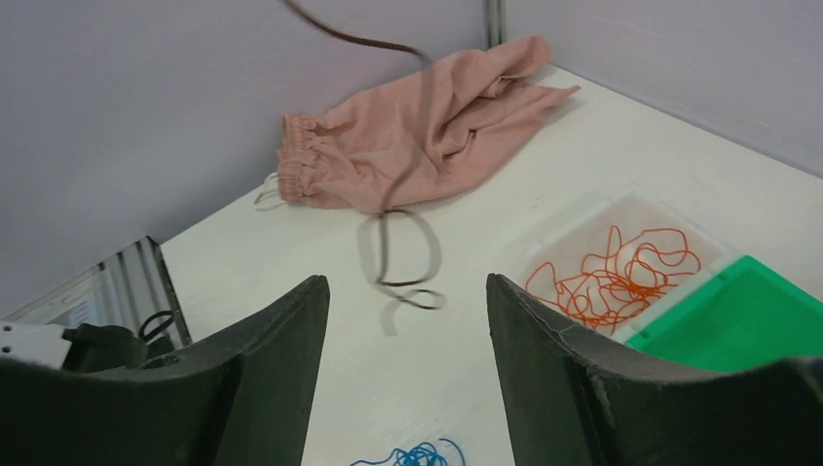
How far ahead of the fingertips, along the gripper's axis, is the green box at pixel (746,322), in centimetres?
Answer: around 9.8 centimeters
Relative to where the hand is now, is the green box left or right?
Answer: right
